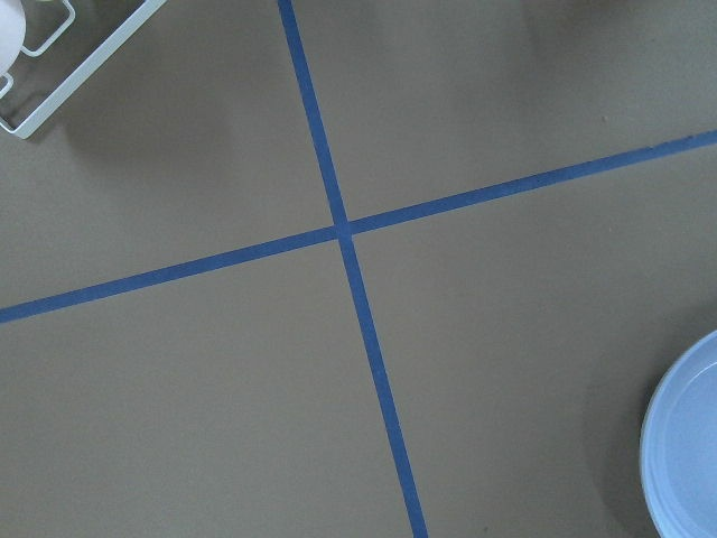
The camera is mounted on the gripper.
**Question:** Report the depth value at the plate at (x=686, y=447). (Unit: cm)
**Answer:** The plate at (x=686, y=447) sits about 37 centimetres away.

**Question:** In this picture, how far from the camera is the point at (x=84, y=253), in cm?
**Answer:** Somewhere near 36 centimetres.

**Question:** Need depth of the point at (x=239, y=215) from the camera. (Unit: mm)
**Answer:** About 366 millimetres.

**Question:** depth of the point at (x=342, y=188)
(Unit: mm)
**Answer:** Depth: 369 millimetres.

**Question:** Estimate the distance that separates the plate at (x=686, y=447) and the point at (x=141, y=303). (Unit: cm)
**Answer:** approx 40 centimetres

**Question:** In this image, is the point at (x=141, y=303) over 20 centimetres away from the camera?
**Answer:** Yes.

